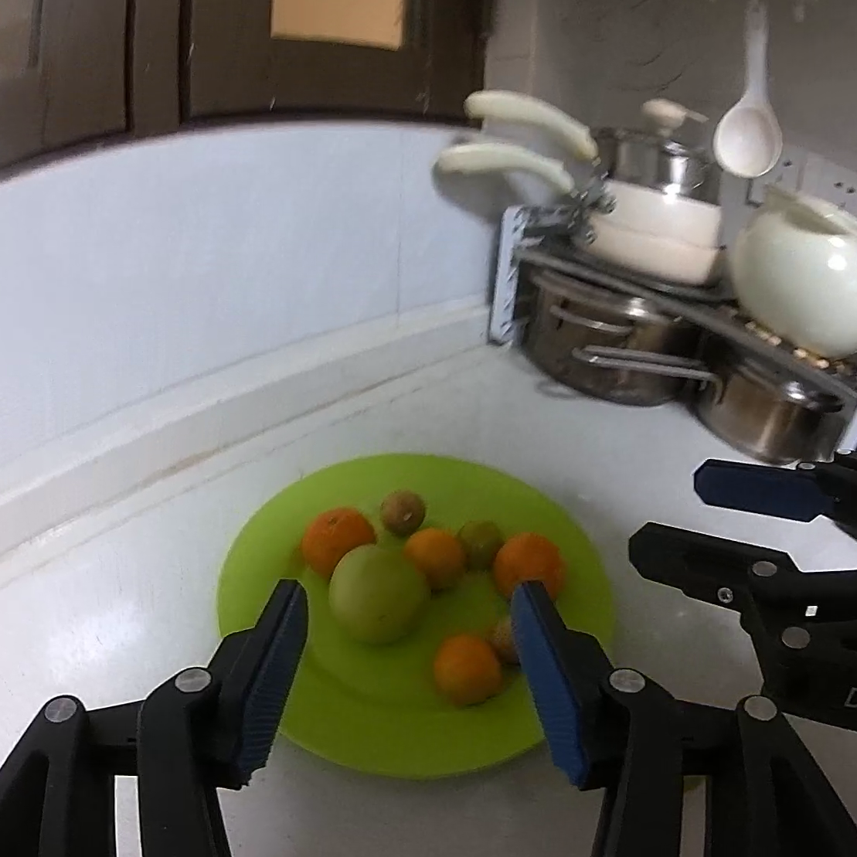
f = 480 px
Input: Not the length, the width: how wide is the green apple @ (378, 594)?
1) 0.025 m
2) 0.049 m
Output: 2
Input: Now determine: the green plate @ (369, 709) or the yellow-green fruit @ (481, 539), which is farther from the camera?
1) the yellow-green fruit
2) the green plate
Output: 1
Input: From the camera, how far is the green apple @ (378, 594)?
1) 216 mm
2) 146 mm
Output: 1
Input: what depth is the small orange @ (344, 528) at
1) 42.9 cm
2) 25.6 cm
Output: 2
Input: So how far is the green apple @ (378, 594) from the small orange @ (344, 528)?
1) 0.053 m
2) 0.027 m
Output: 1
